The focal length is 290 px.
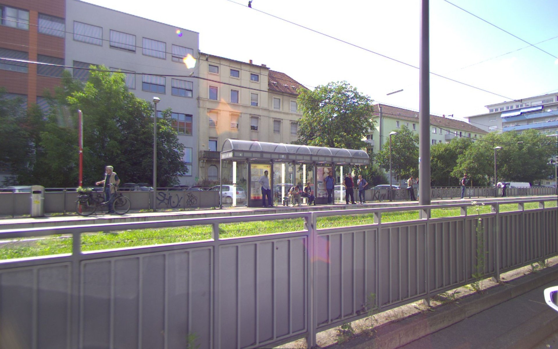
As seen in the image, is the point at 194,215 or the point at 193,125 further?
the point at 193,125

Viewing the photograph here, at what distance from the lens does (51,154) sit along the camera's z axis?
63.1 ft

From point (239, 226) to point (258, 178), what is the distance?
4.85 metres

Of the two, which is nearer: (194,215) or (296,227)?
(296,227)

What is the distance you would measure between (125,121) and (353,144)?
24659 millimetres

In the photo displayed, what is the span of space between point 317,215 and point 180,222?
17.9 feet

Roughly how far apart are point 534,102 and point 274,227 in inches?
4012

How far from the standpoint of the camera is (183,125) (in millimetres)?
37510

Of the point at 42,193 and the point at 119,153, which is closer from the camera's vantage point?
the point at 42,193

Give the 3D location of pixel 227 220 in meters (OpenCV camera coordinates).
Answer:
(-2.05, 1.59, 10.93)

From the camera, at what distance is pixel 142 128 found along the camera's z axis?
2137 centimetres

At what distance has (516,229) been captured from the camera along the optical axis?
12.7 feet

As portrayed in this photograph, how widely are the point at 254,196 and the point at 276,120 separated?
32004mm

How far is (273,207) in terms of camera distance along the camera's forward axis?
40.2ft

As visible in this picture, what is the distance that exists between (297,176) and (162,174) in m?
13.6

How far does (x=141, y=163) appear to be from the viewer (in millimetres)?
20946

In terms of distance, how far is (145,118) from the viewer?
2347cm

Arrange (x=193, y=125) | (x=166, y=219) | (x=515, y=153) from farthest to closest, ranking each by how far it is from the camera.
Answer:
1. (x=515, y=153)
2. (x=193, y=125)
3. (x=166, y=219)

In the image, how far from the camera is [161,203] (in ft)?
40.3

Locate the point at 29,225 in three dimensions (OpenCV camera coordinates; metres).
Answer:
(-7.19, 1.33, 8.17)

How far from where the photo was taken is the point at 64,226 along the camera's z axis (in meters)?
8.58

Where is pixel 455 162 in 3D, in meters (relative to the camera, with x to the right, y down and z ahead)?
(25.78, -2.03, 42.29)

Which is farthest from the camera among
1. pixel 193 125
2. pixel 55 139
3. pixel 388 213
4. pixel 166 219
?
pixel 193 125
